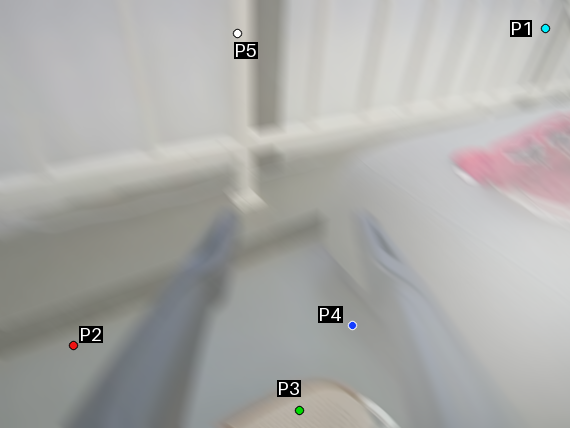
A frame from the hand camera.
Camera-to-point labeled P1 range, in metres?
1.188 m
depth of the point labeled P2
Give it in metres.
0.545 m
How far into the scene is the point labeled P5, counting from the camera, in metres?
0.554 m
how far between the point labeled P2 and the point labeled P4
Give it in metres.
0.556 m
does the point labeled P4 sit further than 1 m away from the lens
no
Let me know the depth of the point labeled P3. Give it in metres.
0.410 m
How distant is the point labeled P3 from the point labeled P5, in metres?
0.660 m
